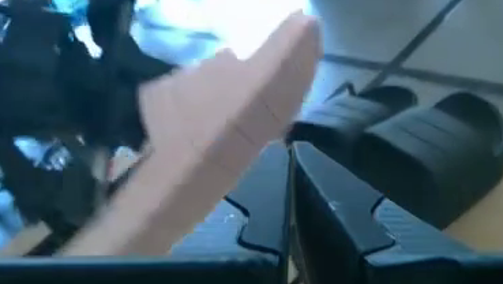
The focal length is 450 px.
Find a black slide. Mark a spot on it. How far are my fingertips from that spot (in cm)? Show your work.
Where the fingertips would meet: at (301, 160), depth ≈ 10.9 cm
Black slide: at (432, 154), depth ≈ 35.2 cm
Forward = object depth - fingertip depth = 35.2 - 10.9 = 24.3 cm
Right of the fingertips ≈ 12.8 cm
Down from the fingertips ≈ 3.7 cm
Total distance = sqrt(forward^2 + right^2 + down^2) = sqrt(24.3^2 + 12.8^2 + 3.7^2) = 27.7 cm
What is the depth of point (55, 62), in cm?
28.1
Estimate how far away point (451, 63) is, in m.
2.271
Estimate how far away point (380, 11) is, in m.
3.025
